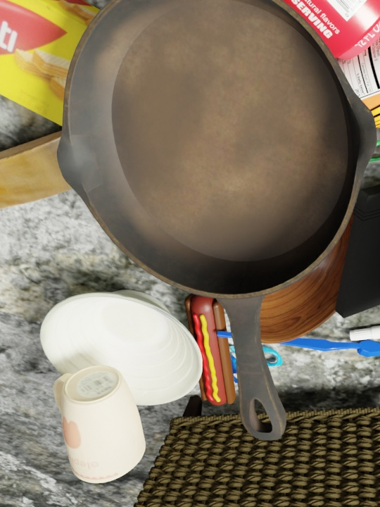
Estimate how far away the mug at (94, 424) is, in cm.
70.5
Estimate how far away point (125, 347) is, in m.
0.682
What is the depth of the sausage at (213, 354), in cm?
71.2
